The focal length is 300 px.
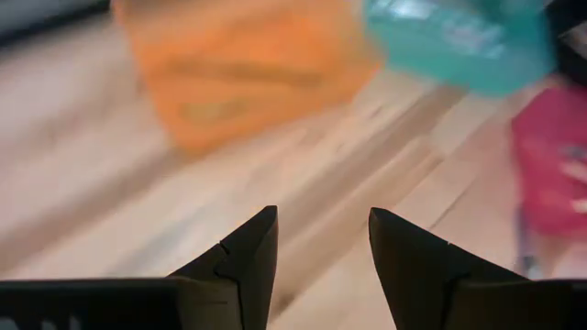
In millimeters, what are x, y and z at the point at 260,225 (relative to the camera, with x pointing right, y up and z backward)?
(-11, -17, -87)

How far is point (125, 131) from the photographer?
1.026 ft

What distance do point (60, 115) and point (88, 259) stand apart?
0.156 metres

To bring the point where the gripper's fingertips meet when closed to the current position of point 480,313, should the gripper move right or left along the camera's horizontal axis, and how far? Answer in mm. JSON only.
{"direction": "right", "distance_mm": 22}

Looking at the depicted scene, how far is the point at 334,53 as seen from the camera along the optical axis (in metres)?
0.405

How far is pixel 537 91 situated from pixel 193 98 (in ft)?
1.652

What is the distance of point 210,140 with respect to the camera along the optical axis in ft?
1.068

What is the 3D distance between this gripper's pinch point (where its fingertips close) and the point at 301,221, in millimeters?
204

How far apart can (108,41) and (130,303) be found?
0.408 metres

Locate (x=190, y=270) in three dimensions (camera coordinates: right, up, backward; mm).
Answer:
(-22, -21, -61)

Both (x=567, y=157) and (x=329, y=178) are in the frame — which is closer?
(x=329, y=178)

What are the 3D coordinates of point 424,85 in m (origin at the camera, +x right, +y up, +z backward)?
(0.179, 0.115, -0.415)

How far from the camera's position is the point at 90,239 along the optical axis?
0.881 ft

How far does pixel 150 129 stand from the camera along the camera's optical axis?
1.044 ft

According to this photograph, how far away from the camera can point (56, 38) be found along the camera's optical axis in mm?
337

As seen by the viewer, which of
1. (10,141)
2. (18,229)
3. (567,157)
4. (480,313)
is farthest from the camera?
(567,157)

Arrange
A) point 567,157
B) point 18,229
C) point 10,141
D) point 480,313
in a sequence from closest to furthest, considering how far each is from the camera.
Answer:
point 480,313
point 18,229
point 10,141
point 567,157

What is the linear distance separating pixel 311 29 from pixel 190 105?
0.204 meters

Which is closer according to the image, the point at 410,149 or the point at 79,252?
the point at 79,252

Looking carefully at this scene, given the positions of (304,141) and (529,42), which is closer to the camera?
(304,141)

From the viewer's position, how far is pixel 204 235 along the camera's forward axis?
28.8 centimetres

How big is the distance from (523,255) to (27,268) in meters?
0.502

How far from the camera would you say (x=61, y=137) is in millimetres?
298

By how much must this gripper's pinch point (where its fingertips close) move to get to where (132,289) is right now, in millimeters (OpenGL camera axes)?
(-30, 5, 75)

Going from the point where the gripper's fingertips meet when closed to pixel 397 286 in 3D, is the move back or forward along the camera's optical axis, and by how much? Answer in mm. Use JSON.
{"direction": "back", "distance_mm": 27}

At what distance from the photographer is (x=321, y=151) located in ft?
1.137

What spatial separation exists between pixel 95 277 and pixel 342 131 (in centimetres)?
29.1
